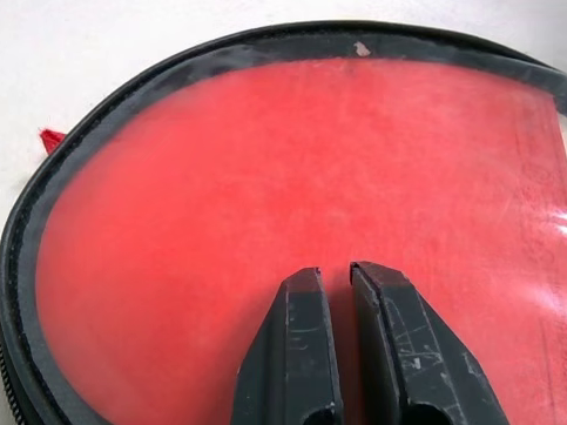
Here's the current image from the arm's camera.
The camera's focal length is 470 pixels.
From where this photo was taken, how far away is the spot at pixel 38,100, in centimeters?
The spot at pixel 38,100 is at a depth of 20.3 cm.

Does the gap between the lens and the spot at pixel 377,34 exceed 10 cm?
Yes

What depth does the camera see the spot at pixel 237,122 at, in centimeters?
Along the camera's viewing axis, the spot at pixel 237,122 is 14.4 cm out.

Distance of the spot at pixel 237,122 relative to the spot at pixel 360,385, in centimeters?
The spot at pixel 360,385 and the spot at pixel 237,122 sit about 8.8 cm from each other.

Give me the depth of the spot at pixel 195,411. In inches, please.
Relative to the camera, the spot at pixel 195,411 sits at a depth of 3.5 in.

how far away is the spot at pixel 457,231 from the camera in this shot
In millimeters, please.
From where the picture was taken, the spot at pixel 457,231 is about 116 mm away.

